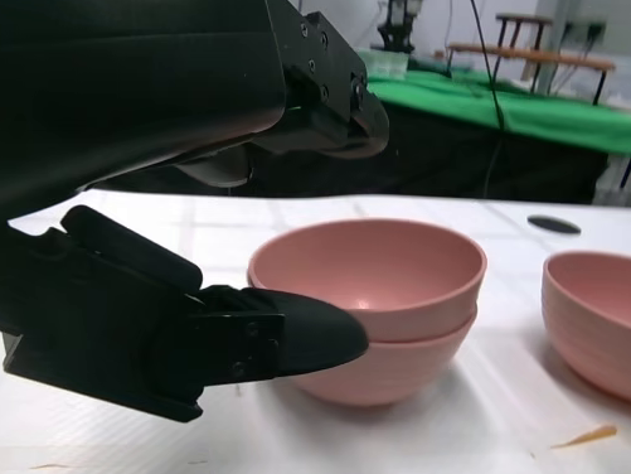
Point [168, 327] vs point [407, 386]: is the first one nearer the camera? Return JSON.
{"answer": true}
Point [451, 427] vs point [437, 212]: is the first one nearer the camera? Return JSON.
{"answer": true}
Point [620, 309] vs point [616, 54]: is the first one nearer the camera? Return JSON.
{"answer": true}
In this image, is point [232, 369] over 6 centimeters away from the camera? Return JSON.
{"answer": true}
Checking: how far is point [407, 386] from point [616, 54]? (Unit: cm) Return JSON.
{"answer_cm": 149.4}
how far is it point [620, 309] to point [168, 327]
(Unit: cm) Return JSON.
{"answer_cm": 36.6}
